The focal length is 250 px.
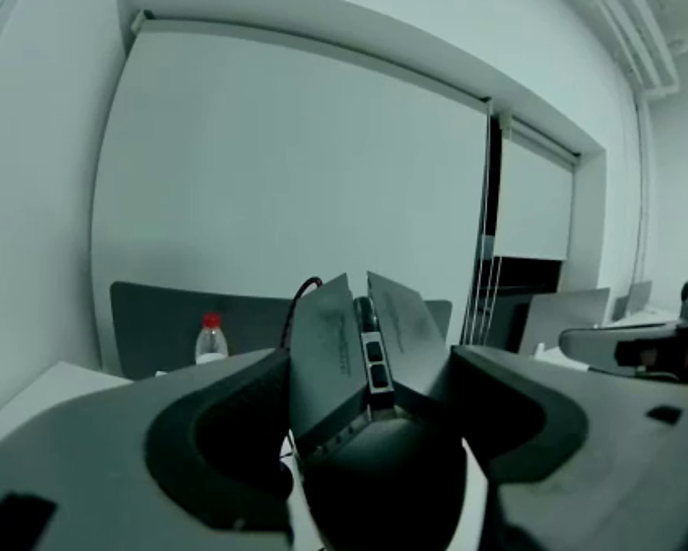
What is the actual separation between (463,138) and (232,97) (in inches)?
30.92

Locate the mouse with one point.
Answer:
(378, 460)

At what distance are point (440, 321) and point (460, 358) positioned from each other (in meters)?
0.577

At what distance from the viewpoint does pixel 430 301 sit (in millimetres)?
610

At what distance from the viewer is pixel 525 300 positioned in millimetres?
1181

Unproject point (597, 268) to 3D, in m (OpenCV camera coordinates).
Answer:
(1.372, 0.040, 0.952)

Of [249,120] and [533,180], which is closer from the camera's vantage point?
[249,120]

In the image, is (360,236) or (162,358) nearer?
(162,358)

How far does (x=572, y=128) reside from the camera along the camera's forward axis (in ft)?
2.417

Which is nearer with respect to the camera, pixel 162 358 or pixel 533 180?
pixel 162 358

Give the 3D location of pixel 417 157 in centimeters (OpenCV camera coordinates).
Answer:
(23.8, -38.0, 70.9)

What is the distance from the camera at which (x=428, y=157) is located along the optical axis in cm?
71.9

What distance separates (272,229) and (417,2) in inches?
32.99

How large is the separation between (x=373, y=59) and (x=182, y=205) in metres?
0.737

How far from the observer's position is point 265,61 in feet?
1.745

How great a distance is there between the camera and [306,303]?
12.9 cm

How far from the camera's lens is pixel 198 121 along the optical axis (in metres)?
0.539

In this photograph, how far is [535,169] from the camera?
3.023 ft
